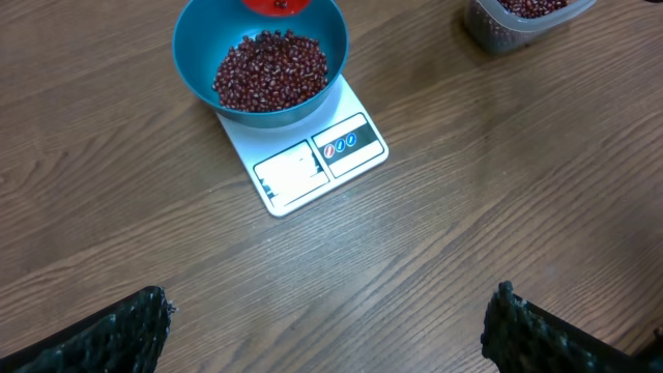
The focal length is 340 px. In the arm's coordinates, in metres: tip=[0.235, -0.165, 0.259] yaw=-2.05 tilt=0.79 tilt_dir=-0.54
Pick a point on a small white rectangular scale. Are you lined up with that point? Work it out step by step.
Small white rectangular scale: at (303, 156)
Spot straight below the gripper: (316, 302)
Gap right in the picture ≈ -0.019 m
Gap up in the picture ≈ 0.154 m
Picture right, in the arm's axes = (cos(yaw), sin(yaw)) = (cos(-2.05), sin(-2.05)) = (-0.461, -0.887)
Picture up, in the arm's axes = (-sin(yaw), cos(yaw)) = (0.887, -0.461)
Move = gap right * picture right + gap up * picture up = -0.019 * (-0.461, -0.887) + 0.154 * (0.887, -0.461) = (0.145, -0.054) m
Target = tip + move = (0.235, -0.165) + (0.145, -0.054) = (0.380, -0.219) m
Length of the move = sqrt(0.145^2 + (-0.054)^2) = 0.155 m
Lined up (within 0.02 m)? 0.155 >= 0.02, so no
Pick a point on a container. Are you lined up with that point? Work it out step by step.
Container: at (500, 30)
Spot straight below the gripper: (316, 302)
Gap right in the picture ≈ 0.212 m
Gap up in the picture ≈ 0.310 m
Picture right, in the arm's axes = (cos(yaw), sin(yaw)) = (cos(-2.05), sin(-2.05)) = (-0.461, -0.887)
Picture up, in the arm's axes = (-sin(yaw), cos(yaw)) = (0.887, -0.461)
Move = gap right * picture right + gap up * picture up = 0.212 * (-0.461, -0.887) + 0.310 * (0.887, -0.461) = (0.177, -0.331) m
Target = tip + move = (0.235, -0.165) + (0.177, -0.331) = (0.412, -0.496) m
Length of the move = sqrt(0.177^2 + (-0.331)^2) = 0.375 m
Lined up (within 0.02 m)? 0.375 >= 0.02, so no
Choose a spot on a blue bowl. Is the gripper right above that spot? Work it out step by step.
Blue bowl: at (214, 21)
Spot straight below the gripper: (316, 302)
Gap right in the picture ≈ -0.117 m
Gap up in the picture ≈ 0.283 m
Picture right, in the arm's axes = (cos(yaw), sin(yaw)) = (cos(-2.05), sin(-2.05)) = (-0.461, -0.887)
Picture up, in the arm's axes = (-sin(yaw), cos(yaw)) = (0.887, -0.461)
Move = gap right * picture right + gap up * picture up = -0.117 * (-0.461, -0.887) + 0.283 * (0.887, -0.461) = (0.305, -0.027) m
Target = tip + move = (0.235, -0.165) + (0.305, -0.027) = (0.540, -0.192) m
Length of the move = sqrt(0.305^2 + (-0.027)^2) = 0.306 m
Lined up (within 0.02 m)? 0.306 >= 0.02, so no
